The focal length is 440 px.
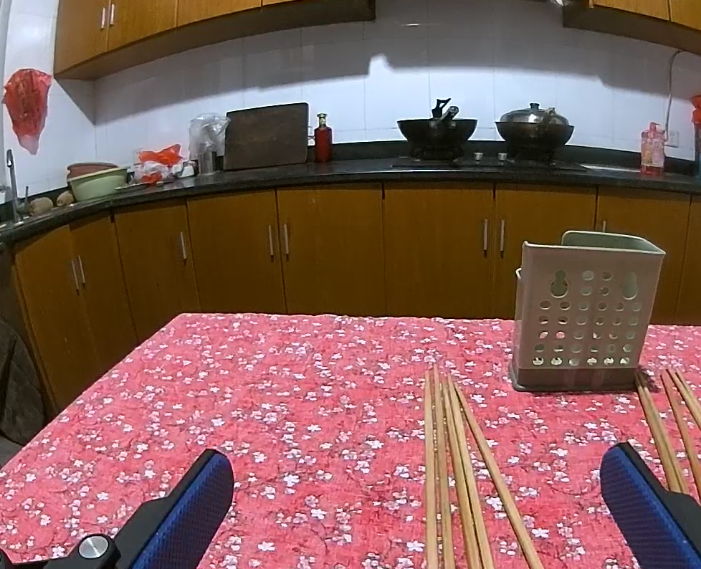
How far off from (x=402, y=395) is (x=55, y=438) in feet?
1.130

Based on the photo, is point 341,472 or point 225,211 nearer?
point 341,472

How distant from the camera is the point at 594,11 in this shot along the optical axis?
1.369 meters

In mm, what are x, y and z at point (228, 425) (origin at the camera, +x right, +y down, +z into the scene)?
(-110, 120, 364)

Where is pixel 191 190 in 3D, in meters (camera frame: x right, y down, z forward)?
(-0.603, -0.355, 1.572)

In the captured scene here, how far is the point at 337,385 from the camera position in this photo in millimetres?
419

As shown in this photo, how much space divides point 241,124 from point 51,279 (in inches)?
43.92

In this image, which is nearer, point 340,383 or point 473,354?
point 340,383

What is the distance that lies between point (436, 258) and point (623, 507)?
145.1 centimetres

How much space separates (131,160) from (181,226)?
0.913 m

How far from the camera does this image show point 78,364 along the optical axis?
1.422m

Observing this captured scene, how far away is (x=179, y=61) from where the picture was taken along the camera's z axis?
1985mm

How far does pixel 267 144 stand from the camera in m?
1.979

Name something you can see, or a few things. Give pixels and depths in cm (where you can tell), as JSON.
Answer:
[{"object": "sink", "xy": [11, 217]}, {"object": "beige perforated utensil holder", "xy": [588, 317], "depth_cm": 34.7}]

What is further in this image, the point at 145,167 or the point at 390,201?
the point at 145,167

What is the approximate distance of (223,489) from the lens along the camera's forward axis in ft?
0.355

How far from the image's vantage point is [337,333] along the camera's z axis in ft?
1.741

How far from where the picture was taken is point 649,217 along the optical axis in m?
1.330
